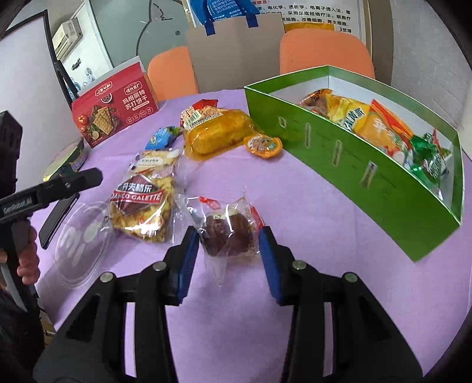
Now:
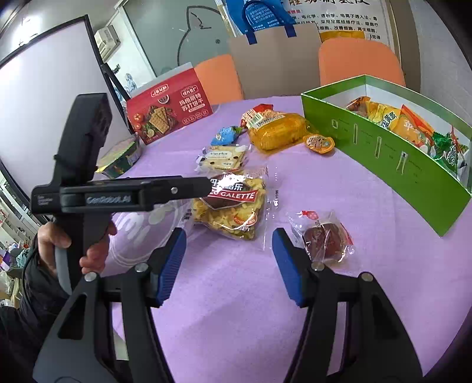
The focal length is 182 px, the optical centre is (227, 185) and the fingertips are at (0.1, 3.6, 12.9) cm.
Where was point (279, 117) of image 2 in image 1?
[216, 116]
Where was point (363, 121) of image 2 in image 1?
[318, 119]
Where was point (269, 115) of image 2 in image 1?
[209, 113]
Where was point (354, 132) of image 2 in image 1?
[306, 133]
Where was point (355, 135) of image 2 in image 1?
[307, 137]
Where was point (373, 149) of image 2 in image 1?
[331, 155]
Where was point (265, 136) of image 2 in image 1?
[198, 138]
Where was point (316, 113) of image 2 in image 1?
[262, 110]
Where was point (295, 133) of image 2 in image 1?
[236, 133]
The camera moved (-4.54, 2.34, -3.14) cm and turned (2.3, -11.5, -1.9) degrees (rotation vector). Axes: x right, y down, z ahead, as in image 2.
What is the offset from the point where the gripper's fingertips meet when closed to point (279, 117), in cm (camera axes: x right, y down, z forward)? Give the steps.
Match in image 1: (216, 116)
Lens distortion: too large to triangulate
Depth ≈ 25.3 cm
Right of the camera ≈ 7.8 cm
Down from the camera ≈ -10.2 cm
Offset = (right, down, depth) - fingertips = (7.8, -10.2, 25.3) - (0.1, 3.6, 12.9) = (7.7, -13.8, 12.4) cm
Between the fingers? no
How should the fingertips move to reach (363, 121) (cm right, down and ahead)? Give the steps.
Match in image 1: (318, 119)
Lens distortion: too large to triangulate
Depth ≈ 15.2 cm
Right of the camera ≈ 15.3 cm
Down from the camera ≈ -7.2 cm
Offset = (right, down, depth) - fingertips = (15.3, -7.2, 15.2) - (0.1, 3.6, 12.9) = (15.2, -10.8, 2.3) cm
Between the fingers? no
